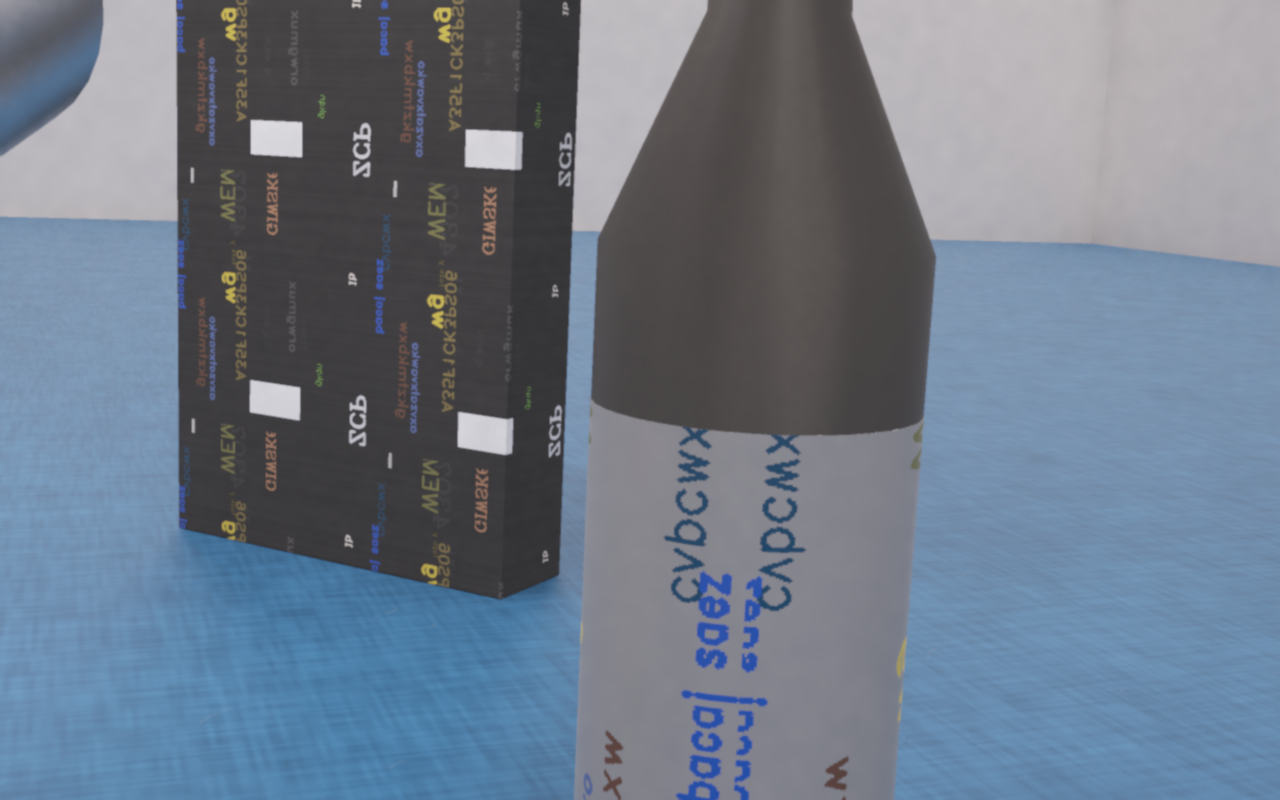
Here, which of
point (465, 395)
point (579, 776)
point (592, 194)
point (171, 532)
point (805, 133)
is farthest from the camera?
point (592, 194)

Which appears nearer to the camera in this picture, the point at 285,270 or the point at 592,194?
the point at 285,270

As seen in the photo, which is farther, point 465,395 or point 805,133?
point 465,395

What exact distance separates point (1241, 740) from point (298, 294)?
0.455m

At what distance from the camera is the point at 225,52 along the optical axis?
72.5cm

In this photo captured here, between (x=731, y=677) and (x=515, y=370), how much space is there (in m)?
0.370

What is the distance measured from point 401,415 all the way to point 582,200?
2.879 metres

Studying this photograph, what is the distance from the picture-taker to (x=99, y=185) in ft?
10.373

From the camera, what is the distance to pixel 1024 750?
1.768 feet

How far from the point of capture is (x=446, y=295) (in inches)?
26.72

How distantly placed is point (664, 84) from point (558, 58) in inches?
116.18

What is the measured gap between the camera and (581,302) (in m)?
1.971

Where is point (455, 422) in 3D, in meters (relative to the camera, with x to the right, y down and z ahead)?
(-0.084, 0.010, 0.685)

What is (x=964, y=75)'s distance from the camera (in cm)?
383.9

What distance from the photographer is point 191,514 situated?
77.5 cm

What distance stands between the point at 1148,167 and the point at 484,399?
3.503 metres

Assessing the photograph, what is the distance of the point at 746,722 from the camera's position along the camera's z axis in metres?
0.319

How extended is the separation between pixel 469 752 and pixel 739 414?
25.0cm

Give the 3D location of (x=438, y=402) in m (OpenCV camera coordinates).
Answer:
(-0.092, 0.001, 0.688)

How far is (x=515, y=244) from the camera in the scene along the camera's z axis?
2.165 ft

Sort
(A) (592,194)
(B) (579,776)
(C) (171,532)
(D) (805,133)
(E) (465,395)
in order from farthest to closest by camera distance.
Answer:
(A) (592,194), (C) (171,532), (E) (465,395), (B) (579,776), (D) (805,133)

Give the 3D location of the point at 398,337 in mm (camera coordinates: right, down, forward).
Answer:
(-111, -29, 695)
